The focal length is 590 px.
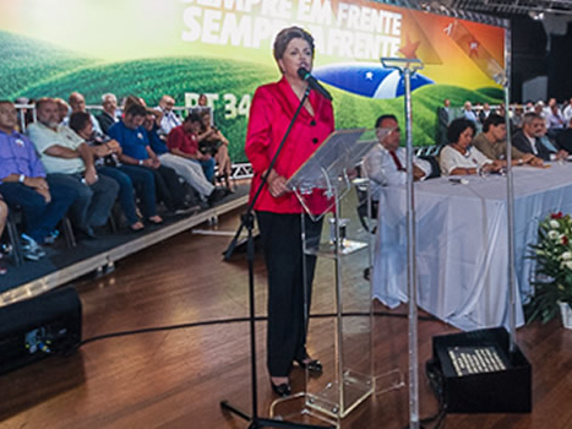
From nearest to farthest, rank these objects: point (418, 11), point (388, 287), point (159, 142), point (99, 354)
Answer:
point (99, 354) → point (388, 287) → point (159, 142) → point (418, 11)

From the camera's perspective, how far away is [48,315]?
2.80 m

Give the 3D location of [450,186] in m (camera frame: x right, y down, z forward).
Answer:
(0.93, -0.16, 3.29)

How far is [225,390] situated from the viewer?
246cm

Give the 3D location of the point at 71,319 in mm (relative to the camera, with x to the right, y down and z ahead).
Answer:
(-1019, 499, 2882)

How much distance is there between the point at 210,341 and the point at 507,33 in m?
14.7

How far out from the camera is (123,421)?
223cm

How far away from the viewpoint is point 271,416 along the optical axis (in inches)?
87.9

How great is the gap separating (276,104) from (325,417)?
1.16 metres

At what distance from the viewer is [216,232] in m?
6.00

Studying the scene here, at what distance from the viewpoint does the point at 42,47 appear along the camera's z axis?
7438 millimetres

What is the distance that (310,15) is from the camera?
10.6 metres

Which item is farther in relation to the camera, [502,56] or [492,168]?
[502,56]

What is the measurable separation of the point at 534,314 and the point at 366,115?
9.69 m

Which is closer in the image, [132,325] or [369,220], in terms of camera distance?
[369,220]

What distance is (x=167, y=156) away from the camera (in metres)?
6.37

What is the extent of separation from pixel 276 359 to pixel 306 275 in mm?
377

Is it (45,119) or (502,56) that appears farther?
(502,56)

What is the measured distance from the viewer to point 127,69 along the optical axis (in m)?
8.36

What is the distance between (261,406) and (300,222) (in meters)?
0.74

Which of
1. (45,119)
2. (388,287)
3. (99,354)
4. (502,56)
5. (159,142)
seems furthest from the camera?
(502,56)

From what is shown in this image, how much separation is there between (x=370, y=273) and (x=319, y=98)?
67cm

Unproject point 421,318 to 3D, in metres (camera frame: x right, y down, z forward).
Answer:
(0.75, 0.57, 3.24)
